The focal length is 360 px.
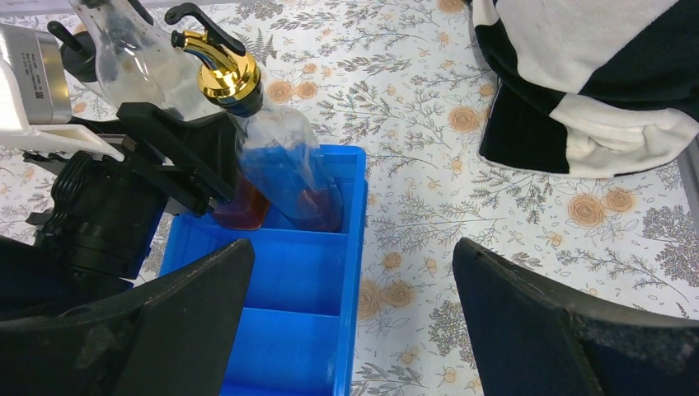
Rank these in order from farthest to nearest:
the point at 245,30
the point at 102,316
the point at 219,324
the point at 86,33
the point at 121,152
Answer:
the point at 245,30
the point at 86,33
the point at 121,152
the point at 219,324
the point at 102,316

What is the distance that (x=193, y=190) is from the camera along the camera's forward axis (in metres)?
0.252

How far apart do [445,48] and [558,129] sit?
0.193 m

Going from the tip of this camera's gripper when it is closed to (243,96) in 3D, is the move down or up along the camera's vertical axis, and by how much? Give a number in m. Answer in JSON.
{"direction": "up", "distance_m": 0.077}

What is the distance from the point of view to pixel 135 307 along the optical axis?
0.251 ft

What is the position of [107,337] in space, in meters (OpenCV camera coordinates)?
(-0.044, 0.024, 0.063)

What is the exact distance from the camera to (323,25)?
0.548 m

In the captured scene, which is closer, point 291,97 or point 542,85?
point 542,85

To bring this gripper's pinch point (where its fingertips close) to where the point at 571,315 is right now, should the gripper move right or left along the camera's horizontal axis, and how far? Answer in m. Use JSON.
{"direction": "right", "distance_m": 0.044}

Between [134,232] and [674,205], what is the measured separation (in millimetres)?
535

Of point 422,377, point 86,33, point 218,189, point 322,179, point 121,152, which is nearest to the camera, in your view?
point 121,152

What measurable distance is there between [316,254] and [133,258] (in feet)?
0.754

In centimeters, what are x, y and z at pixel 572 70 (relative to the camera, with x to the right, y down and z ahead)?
(21.8, -13.0, 35.0)

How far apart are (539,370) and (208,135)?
0.252 m

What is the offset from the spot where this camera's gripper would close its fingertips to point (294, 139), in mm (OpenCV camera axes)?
(-40, -62, 101)

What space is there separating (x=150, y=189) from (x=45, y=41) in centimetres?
9.1

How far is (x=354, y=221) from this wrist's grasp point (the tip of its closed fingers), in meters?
0.201

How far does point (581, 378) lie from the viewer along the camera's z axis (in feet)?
0.214

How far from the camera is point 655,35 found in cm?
28.9

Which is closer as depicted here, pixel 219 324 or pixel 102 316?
pixel 102 316

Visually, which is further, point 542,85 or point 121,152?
point 542,85

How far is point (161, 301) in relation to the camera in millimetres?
82

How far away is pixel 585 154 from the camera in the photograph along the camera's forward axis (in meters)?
0.427

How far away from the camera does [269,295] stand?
41.7 centimetres

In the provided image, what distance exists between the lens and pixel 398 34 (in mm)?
526

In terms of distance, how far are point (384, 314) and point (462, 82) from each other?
32.3 cm

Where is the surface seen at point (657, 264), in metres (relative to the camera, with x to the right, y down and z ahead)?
(0.332, 0.068, 0.384)
